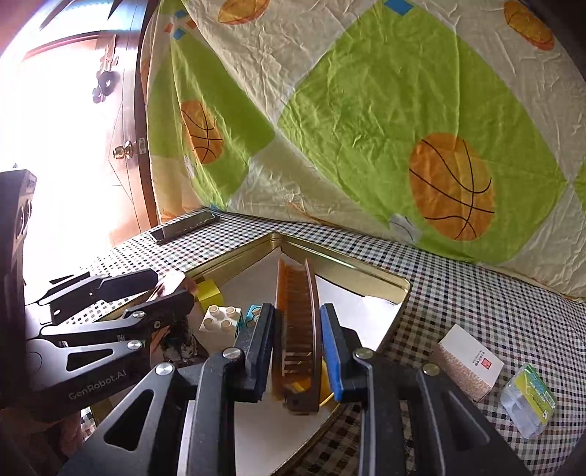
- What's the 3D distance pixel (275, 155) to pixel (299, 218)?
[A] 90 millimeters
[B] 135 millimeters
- B
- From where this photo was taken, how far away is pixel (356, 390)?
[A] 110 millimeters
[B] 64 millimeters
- B
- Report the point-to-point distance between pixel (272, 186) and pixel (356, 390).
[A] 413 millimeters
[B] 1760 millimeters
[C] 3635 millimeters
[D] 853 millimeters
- A
